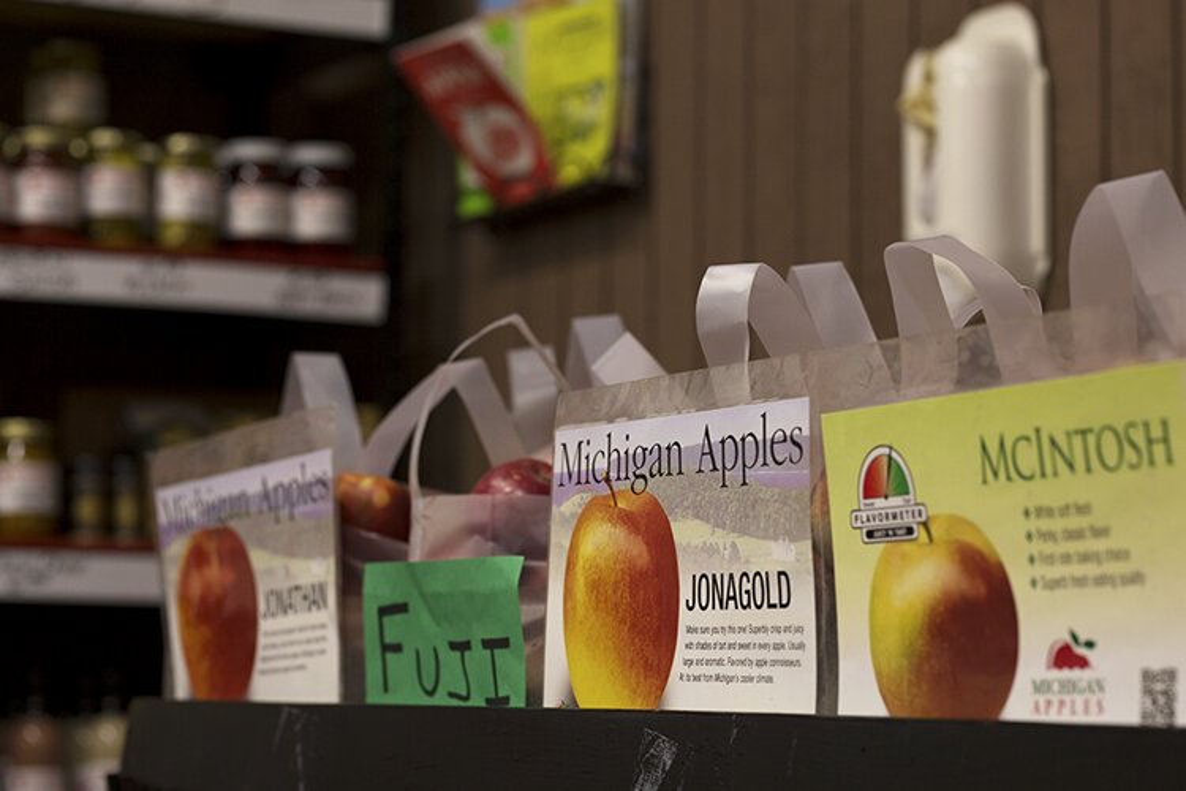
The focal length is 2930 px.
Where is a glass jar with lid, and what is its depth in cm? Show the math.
Pixel: (114, 189)
Edges: (111, 127), (117, 246)
Size in the image = sqrt((117 - 111)^2 + (246 - 127)^2) = 119 px
True size: about 15.2 cm
Distance from the camera = focal length * true size / size in the image = 2930 * 15.2 / 119 = 374.3 cm
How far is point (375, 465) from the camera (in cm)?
153.4
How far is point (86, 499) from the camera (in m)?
3.694
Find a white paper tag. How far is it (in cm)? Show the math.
Pixel: (683, 563)
Edges: (658, 706), (712, 412)
Size in the image = sqrt((712 - 658)^2 + (706 - 412)^2) = 299 px
True size: about 12.6 cm
Distance from the camera = focal length * true size / size in the image = 2930 * 12.6 / 299 = 123.5 cm
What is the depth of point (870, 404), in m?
1.156
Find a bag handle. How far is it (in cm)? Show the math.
Pixel: (481, 418)
Edges: (408, 551), (525, 323)
Size in the image = sqrt((525 - 408)^2 + (551 - 323)^2) = 256 px
True size: about 13.3 cm
Distance from the camera = focal length * true size / size in the image = 2930 * 13.3 / 256 = 152.2 cm
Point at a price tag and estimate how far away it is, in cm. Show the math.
Pixel: (445, 633)
Edges: (362, 620), (522, 643)
Size in the image = sqrt((522 - 362)^2 + (643 - 620)^2) = 162 px
True size: about 7.5 cm
Distance from the camera = focal length * true size / size in the image = 2930 * 7.5 / 162 = 135.6 cm
